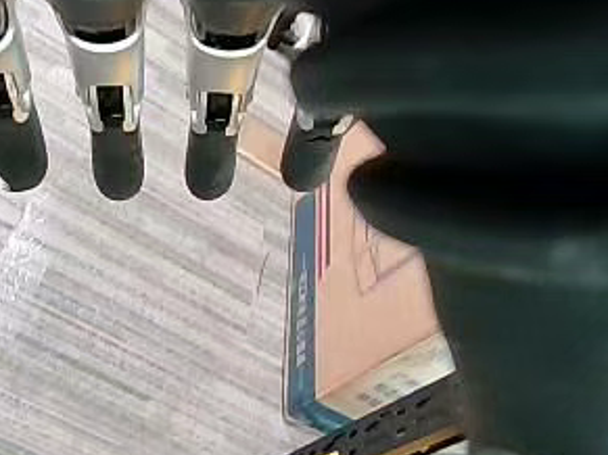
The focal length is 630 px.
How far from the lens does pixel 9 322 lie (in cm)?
64.2

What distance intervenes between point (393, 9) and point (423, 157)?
0.014 meters

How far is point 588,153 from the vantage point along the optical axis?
0.179ft

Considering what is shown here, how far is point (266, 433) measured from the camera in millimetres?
782

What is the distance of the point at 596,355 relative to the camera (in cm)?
5.8

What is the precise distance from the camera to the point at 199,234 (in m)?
0.914

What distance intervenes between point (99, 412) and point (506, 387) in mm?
659

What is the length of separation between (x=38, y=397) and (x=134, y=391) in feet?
0.383

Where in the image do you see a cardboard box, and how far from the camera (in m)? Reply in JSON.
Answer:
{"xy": [352, 303], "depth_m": 0.831}

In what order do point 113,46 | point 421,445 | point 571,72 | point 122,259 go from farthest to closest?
point 122,259 > point 421,445 > point 113,46 > point 571,72

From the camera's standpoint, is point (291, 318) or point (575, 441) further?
point (291, 318)

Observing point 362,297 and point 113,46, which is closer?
point 113,46

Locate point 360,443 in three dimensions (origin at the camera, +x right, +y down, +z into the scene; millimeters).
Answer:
(48, 188, 554)

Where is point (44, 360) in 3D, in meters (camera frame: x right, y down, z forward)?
(-0.282, 0.144, 0.643)

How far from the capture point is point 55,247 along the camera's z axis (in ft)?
2.426

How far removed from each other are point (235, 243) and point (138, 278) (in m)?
0.198

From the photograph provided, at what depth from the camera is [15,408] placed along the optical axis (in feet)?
1.937

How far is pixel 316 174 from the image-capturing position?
0.155 metres
